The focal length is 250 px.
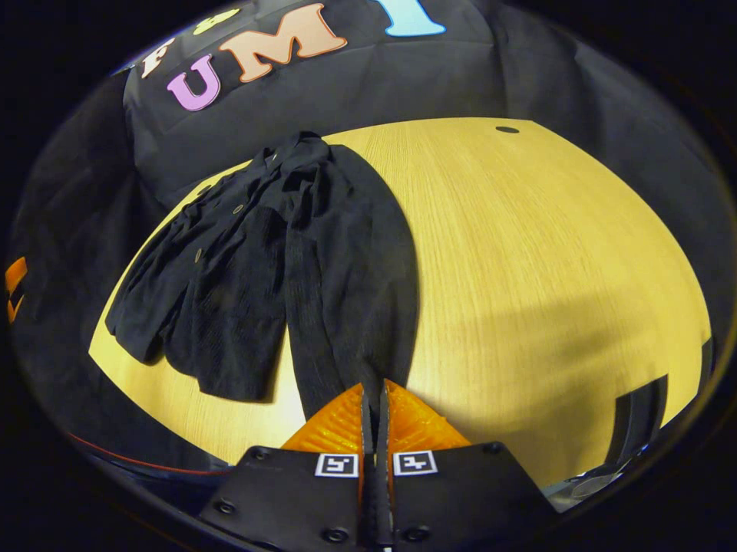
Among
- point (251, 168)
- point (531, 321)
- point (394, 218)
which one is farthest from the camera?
point (251, 168)

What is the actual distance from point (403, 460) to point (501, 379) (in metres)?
0.10

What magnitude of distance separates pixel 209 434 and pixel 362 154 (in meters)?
0.50

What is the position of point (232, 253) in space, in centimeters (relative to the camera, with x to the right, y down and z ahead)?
(-16.8, -3.6, 28.3)

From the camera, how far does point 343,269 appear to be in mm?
215

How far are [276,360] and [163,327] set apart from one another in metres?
0.17

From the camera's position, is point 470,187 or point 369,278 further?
point 470,187

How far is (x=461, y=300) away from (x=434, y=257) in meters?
0.05

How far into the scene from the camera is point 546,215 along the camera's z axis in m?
0.20

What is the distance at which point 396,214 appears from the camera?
0.25m

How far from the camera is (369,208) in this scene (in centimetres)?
26.8

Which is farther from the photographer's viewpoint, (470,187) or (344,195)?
(344,195)

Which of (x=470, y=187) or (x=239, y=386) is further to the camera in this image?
(x=470, y=187)

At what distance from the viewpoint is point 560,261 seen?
168 millimetres

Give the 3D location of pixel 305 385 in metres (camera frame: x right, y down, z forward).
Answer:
(-0.043, 0.083, 0.153)

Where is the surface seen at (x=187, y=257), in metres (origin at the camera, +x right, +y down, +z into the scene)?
(-0.270, -0.040, 0.308)

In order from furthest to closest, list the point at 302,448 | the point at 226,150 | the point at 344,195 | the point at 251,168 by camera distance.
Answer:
the point at 226,150, the point at 251,168, the point at 344,195, the point at 302,448

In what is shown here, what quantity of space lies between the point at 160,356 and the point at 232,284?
0.504 ft

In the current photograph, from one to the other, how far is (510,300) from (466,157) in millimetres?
276

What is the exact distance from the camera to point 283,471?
0.05m

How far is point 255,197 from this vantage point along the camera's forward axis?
14.58 inches

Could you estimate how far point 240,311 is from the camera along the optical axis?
8.30 inches

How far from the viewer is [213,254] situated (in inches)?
11.61
